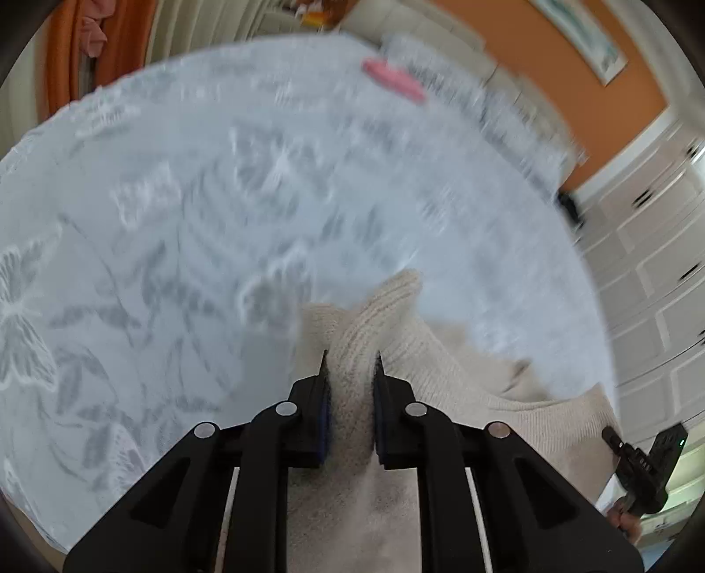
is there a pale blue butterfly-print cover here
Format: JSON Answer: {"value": true}
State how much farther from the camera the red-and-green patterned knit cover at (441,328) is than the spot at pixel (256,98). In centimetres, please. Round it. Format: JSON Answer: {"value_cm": null}
